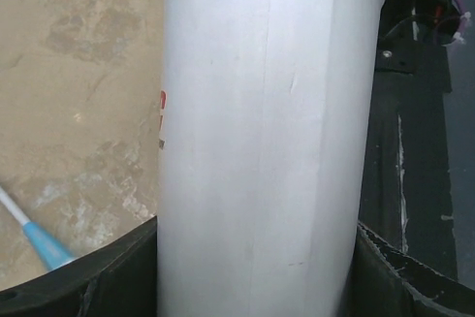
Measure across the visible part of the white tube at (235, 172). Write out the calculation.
True size ≈ 5.5 cm
Edge pixels: (160, 170), (361, 177)
Size in pixels = √((361 - 160)² + (177 - 170)²) = 201 px
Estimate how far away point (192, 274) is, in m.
0.095
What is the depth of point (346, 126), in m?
0.097
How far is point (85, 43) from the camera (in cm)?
37.6
